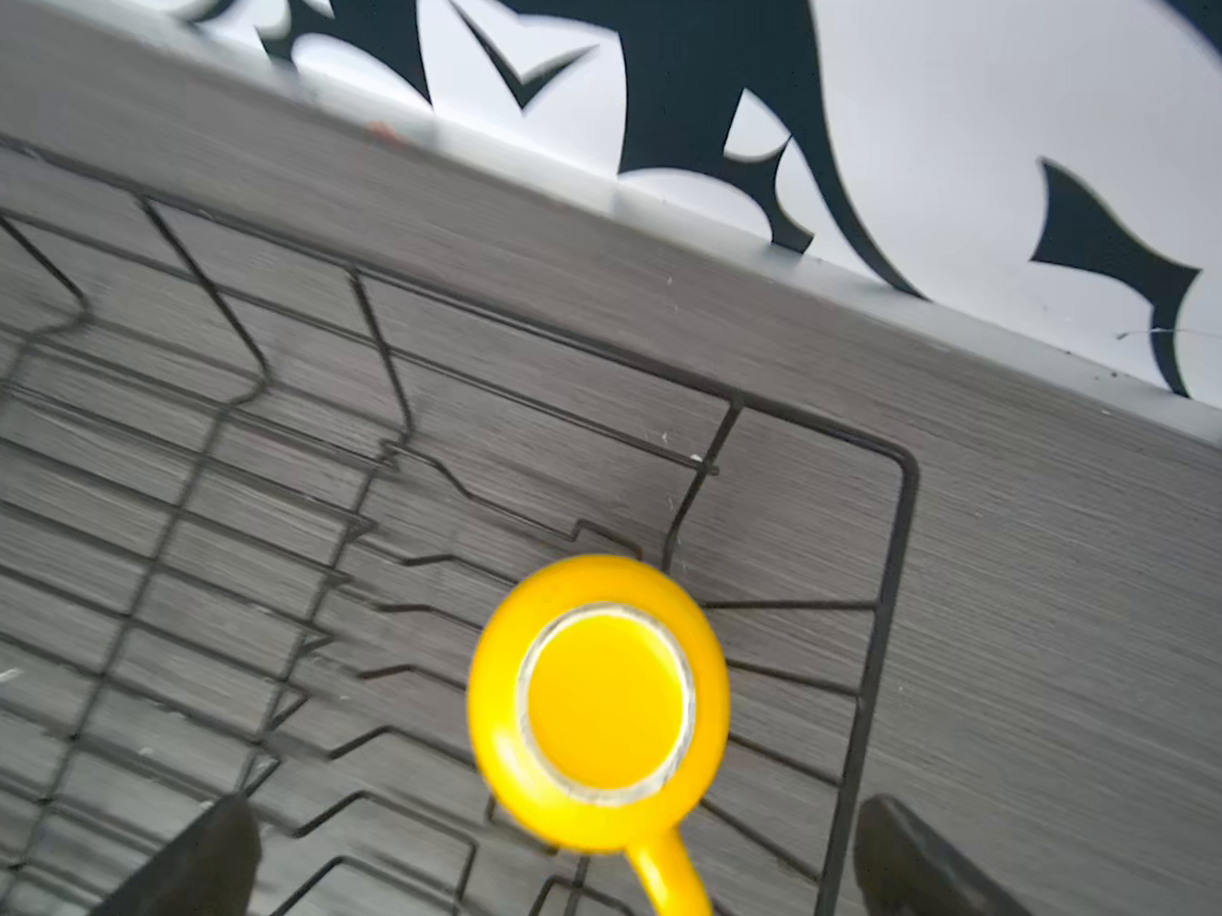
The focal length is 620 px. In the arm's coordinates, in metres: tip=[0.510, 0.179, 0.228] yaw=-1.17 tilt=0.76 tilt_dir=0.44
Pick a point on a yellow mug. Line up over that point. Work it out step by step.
Yellow mug: at (596, 710)
Where the gripper would land: (562, 755)
Gap right in the picture ≈ 0.009 m
Gap up in the picture ≈ 0.011 m
Picture right, in the arm's axes = (cos(yaw), sin(yaw)) = (cos(-1.17), sin(-1.17)) = (0.390, -0.921)
Picture up, in the arm's axes = (-sin(yaw), cos(yaw)) = (0.921, 0.390)
Move = gap right × picture right + gap up × picture up = 0.009 × (0.390, -0.921) + 0.011 × (0.921, 0.390) = (0.014, -0.004) m
Goal = tip + move = (0.510, 0.179) + (0.014, -0.004) = (0.524, 0.175) m
Length of the move = √(0.014² + (-0.004)²) = 0.015 m
Lined up before moving (within 0.02 m)? 0.015 < 0.02, so yes
